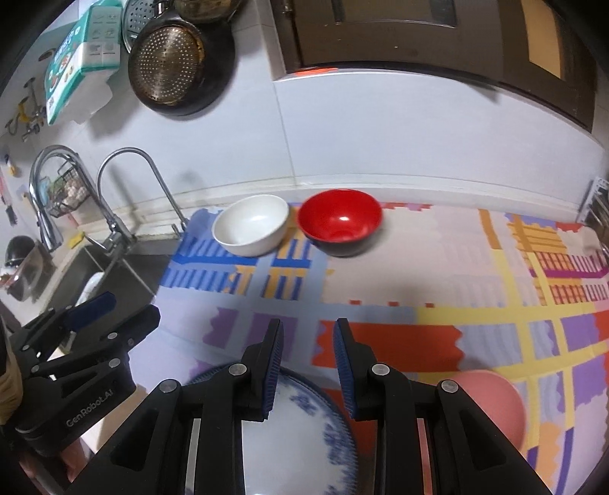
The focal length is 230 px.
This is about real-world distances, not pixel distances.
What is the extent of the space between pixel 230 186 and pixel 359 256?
0.964 feet

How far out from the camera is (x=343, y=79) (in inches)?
10.23

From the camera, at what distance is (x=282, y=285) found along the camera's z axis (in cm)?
32.2

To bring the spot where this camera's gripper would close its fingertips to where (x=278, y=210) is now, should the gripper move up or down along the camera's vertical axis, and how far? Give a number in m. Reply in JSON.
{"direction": "up", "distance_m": 0.121}

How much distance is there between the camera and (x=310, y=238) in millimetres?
288

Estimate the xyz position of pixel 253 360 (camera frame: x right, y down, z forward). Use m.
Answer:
(-0.021, 0.038, 0.084)

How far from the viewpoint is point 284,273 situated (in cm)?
33.6

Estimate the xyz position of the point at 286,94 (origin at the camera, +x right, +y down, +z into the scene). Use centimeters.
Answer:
(-3.2, -25.5, 29.1)

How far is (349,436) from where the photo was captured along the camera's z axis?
0.162 metres

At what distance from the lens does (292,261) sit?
0.350 m

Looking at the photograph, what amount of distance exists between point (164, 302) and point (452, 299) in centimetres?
43.6

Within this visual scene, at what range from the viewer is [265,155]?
0.381 meters

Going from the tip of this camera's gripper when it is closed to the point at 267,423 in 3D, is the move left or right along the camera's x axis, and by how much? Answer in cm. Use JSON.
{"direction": "left", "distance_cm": 4.4}

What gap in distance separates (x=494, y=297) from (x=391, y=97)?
321 mm

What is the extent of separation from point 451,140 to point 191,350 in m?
0.503

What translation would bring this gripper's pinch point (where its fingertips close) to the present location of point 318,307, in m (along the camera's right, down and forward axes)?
(0.012, 0.020, 0.162)

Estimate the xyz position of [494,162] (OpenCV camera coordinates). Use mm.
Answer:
(331, -177, 291)

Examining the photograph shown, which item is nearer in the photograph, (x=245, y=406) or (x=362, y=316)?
(x=245, y=406)

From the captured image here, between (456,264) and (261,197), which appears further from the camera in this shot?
(261,197)

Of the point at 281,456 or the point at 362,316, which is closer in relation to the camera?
the point at 281,456

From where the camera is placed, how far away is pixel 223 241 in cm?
35.8

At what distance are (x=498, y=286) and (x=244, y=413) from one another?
0.351 meters

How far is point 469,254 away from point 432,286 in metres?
0.097

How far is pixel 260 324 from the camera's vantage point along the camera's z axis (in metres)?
0.286

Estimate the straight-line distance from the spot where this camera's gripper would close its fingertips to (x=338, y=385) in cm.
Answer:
13.4

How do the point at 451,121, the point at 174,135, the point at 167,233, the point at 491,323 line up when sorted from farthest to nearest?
the point at 167,233
the point at 174,135
the point at 451,121
the point at 491,323

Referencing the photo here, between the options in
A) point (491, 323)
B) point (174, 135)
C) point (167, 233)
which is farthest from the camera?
point (167, 233)
